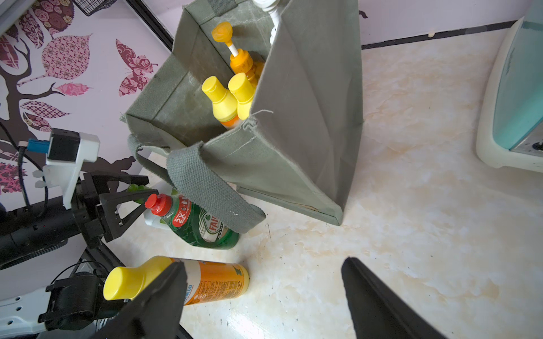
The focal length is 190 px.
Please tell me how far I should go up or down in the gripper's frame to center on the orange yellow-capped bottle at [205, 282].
Down by 17.2 centimeters
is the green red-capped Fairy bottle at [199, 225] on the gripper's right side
No
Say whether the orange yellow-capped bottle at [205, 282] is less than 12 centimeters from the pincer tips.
No
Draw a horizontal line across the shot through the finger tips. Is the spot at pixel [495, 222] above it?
Yes
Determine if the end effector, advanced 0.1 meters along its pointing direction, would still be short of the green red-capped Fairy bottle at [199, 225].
Yes
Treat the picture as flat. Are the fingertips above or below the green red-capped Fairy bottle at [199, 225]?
Below
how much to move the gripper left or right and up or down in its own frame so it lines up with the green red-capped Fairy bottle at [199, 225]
Left by 11.7 centimeters, then down by 15.3 centimeters
